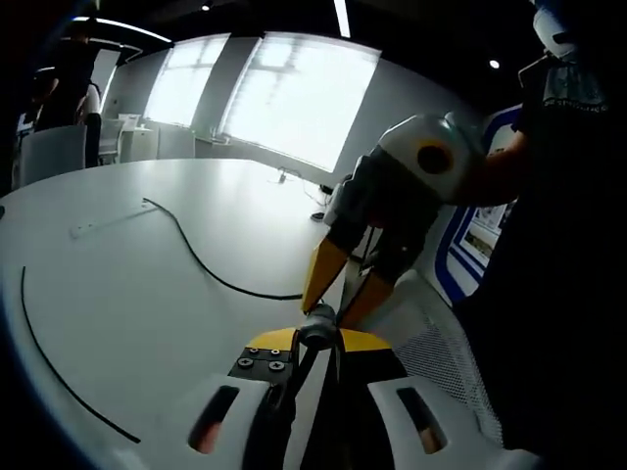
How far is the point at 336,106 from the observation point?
2108mm

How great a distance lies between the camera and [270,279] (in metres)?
0.43

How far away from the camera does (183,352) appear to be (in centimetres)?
20.1

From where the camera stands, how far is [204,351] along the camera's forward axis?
219 millimetres

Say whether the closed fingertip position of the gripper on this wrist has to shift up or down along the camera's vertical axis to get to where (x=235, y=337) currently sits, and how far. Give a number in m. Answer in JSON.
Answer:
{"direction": "down", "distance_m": 0.091}

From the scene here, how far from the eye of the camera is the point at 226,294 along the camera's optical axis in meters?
0.34

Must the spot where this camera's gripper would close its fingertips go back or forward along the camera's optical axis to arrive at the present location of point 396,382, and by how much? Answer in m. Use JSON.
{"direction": "back", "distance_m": 0.060}

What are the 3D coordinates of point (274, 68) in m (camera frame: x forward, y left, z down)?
(2.086, 0.577, -2.307)

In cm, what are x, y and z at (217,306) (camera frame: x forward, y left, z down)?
(30.2, 16.4, 11.6)

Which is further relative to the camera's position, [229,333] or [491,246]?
[491,246]

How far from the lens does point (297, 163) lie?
7.896ft

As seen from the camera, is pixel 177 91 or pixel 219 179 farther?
pixel 177 91

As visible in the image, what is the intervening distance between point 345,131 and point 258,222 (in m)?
2.00

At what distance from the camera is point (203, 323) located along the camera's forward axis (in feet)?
0.85

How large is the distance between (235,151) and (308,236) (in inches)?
94.66

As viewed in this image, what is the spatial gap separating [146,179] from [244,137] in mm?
2182

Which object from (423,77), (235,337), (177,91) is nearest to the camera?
(235,337)

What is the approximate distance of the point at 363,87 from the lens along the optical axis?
6.425ft

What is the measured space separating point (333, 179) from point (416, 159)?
2314 millimetres

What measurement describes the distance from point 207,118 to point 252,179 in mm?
2255

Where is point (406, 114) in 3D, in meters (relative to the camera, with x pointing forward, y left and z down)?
(1.894, -1.008, -1.397)

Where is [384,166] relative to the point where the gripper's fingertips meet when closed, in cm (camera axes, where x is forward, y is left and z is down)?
(4.1, -5.2, -11.6)

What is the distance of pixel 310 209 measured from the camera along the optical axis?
1.07m

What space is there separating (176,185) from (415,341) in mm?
917

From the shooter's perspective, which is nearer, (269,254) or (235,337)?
(235,337)

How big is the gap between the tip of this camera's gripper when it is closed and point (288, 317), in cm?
25.2

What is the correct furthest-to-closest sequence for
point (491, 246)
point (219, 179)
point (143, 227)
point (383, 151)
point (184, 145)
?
point (184, 145), point (491, 246), point (219, 179), point (143, 227), point (383, 151)
